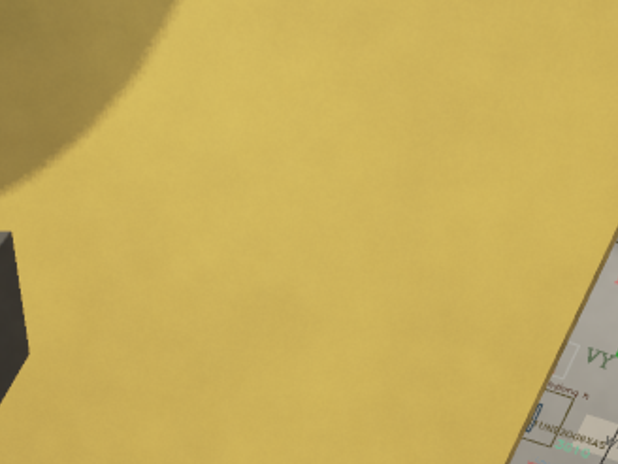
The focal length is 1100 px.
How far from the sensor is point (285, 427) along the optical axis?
0.290 meters

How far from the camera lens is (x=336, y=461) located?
0.960ft

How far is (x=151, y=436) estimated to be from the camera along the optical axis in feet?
0.966

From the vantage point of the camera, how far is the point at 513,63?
0.802ft

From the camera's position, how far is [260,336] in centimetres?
27.9

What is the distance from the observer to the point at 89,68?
25.4cm

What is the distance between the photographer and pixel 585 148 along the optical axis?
25.1cm
